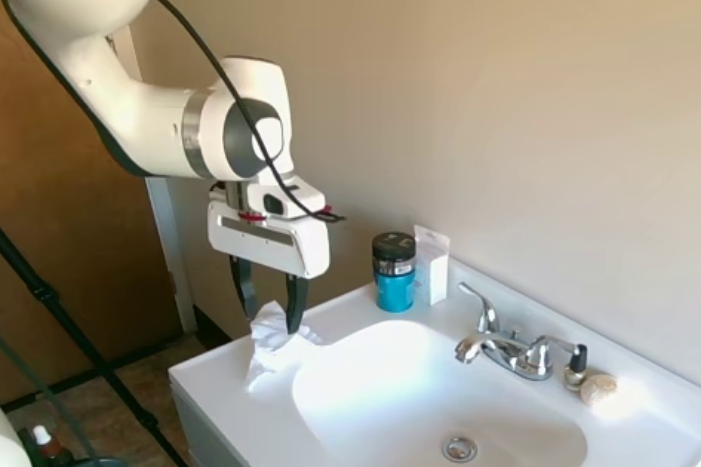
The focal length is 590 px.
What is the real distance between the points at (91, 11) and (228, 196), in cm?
31.6
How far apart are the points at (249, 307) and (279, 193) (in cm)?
20.8
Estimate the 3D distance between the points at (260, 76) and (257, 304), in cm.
32.6
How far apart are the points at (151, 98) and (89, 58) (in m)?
0.08
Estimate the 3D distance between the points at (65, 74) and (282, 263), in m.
0.30
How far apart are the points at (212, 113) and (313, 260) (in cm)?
20.5
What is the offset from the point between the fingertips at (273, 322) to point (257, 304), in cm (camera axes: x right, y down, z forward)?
-2.9, -2.6, 1.8
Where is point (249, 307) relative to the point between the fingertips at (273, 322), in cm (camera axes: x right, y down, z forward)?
-3.7, -2.1, 0.8
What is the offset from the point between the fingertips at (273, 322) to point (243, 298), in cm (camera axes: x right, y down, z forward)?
-4.3, -3.4, 0.3
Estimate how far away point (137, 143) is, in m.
0.62
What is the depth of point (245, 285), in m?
0.83
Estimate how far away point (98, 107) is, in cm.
57.8
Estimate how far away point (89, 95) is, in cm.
56.2
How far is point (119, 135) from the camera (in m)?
0.61
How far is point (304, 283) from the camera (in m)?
0.79
